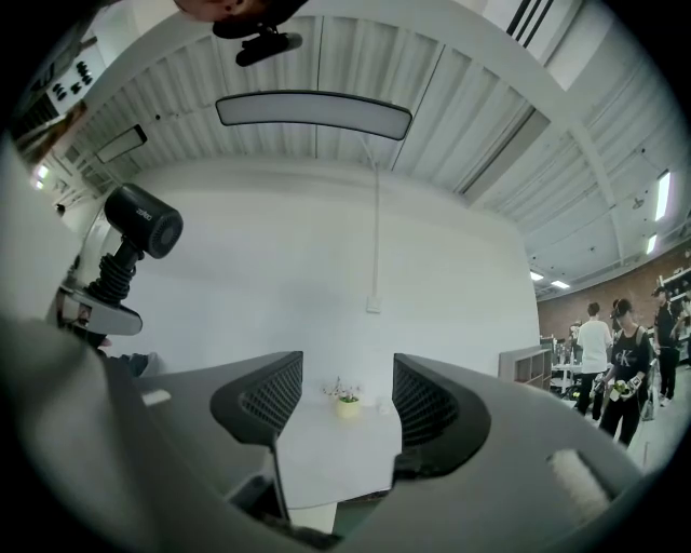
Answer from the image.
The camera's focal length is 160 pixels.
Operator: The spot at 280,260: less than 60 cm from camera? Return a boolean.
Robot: False
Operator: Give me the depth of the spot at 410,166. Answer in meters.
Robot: About 1.320 m.
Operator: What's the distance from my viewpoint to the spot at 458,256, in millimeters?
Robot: About 1197 mm.
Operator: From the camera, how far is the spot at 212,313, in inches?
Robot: About 30.9 in.
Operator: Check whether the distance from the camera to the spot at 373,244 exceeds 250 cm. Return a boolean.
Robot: False
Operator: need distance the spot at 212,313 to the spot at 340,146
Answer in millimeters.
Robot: About 1606 mm.
